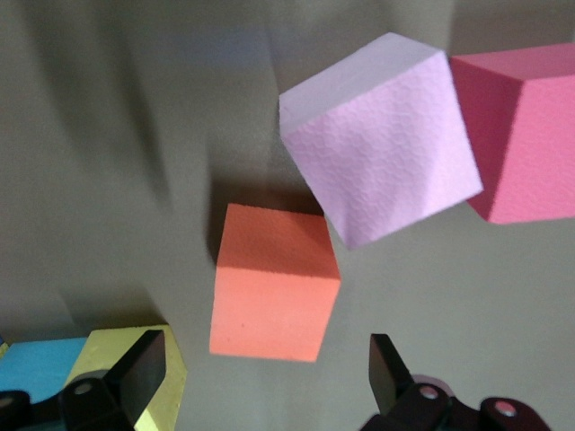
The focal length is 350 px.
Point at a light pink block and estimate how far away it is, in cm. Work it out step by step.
Position in the image: (372, 129)
Endpoints: (301, 173), (458, 102)
Size in pixels = sqrt((458 - 301)^2 + (173 - 102)^2) = 172 px
Actual size: about 6.0 cm
Depth = focal length * actual size / size in pixels = 350 * 6.0 / 172 = 12.2 cm
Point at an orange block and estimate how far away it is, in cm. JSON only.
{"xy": [278, 278], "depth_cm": 16.3}
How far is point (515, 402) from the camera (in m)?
0.10
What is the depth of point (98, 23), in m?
0.15
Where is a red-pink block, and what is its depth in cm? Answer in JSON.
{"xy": [516, 94], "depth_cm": 12.4}
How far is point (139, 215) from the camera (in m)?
0.21
